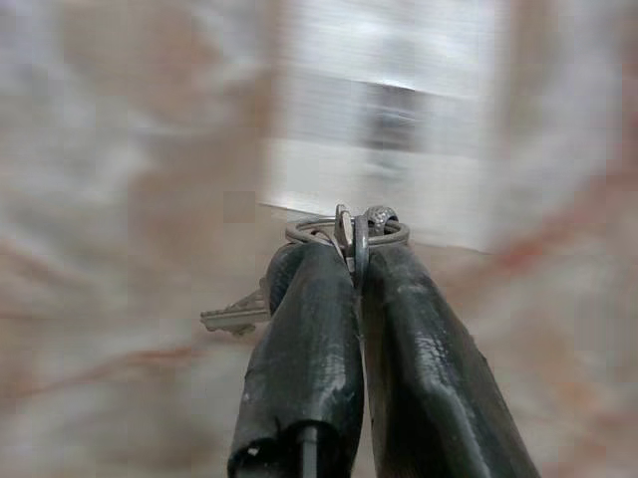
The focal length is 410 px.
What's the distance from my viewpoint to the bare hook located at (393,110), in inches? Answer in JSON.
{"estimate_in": 6.3}
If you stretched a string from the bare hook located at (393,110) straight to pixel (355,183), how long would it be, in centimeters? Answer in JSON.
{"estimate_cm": 3.3}
